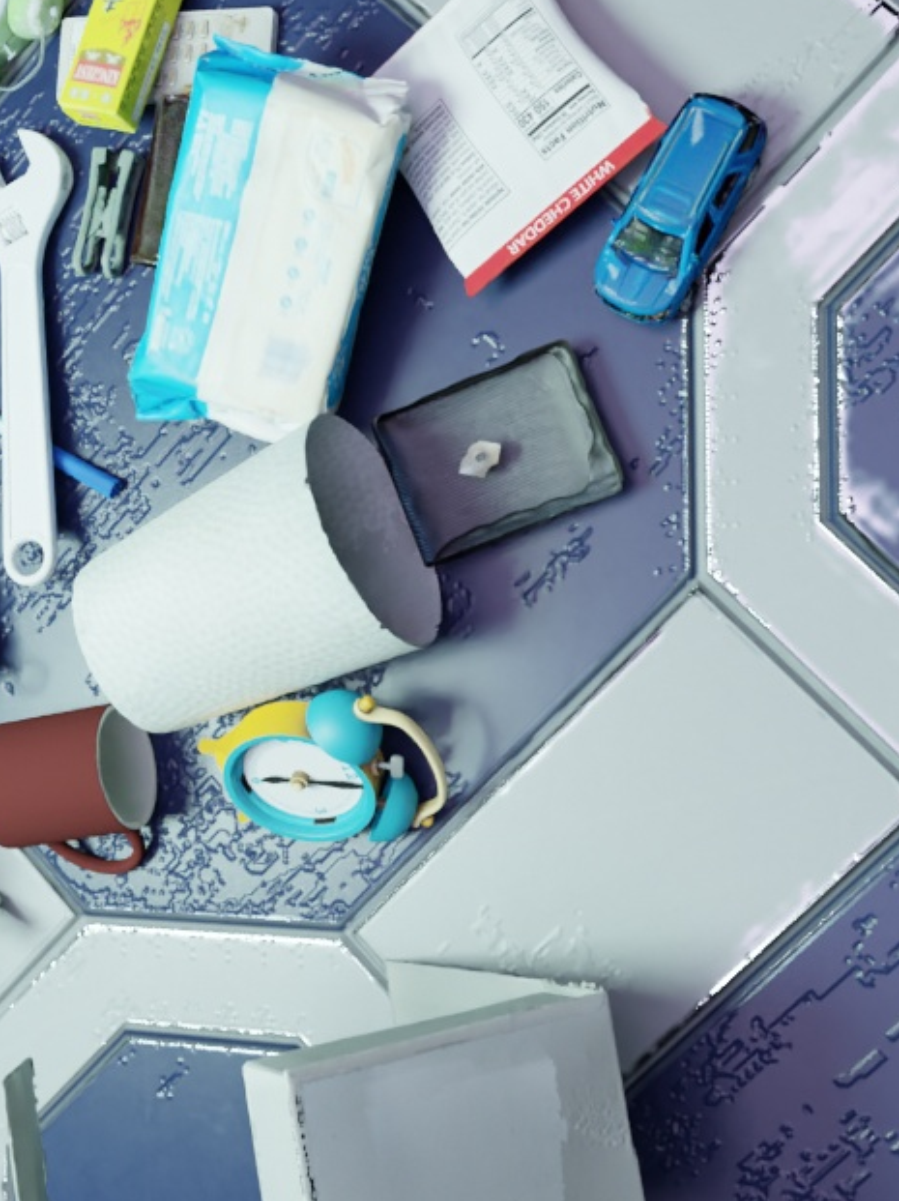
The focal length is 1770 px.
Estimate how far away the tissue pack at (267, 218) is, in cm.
95.2
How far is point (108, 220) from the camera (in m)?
1.027
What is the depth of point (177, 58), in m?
1.026
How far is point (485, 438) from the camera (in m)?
0.928
